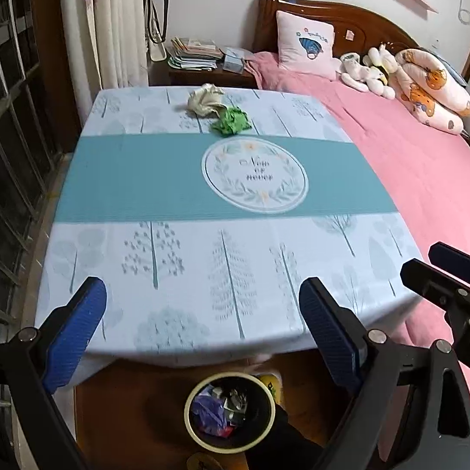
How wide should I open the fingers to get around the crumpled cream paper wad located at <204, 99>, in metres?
0.082 m
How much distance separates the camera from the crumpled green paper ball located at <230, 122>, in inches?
20.3 in
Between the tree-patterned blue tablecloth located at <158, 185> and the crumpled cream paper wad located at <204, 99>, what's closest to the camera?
the tree-patterned blue tablecloth
